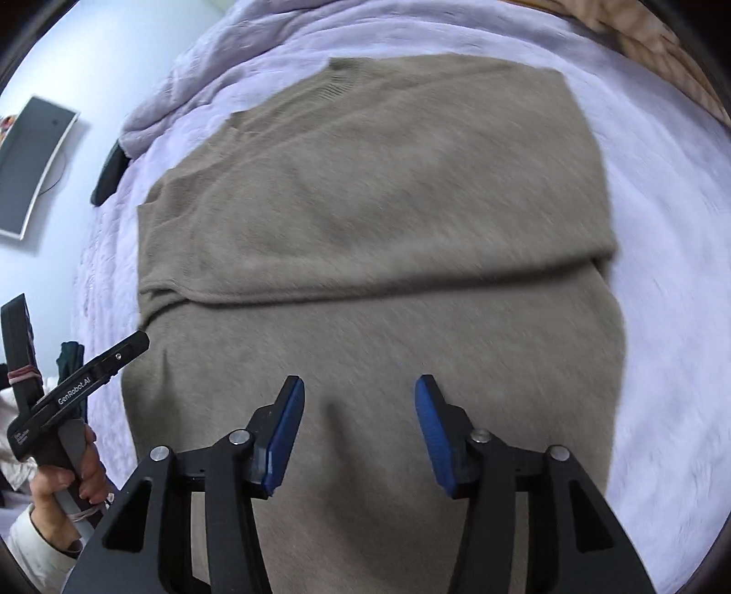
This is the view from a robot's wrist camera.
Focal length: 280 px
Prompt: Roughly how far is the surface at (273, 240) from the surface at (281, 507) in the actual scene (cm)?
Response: 18.3 centimeters

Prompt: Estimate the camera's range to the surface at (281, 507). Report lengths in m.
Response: 0.152 meters

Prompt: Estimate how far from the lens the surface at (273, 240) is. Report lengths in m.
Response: 0.175 meters

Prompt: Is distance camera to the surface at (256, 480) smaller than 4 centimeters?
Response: nope

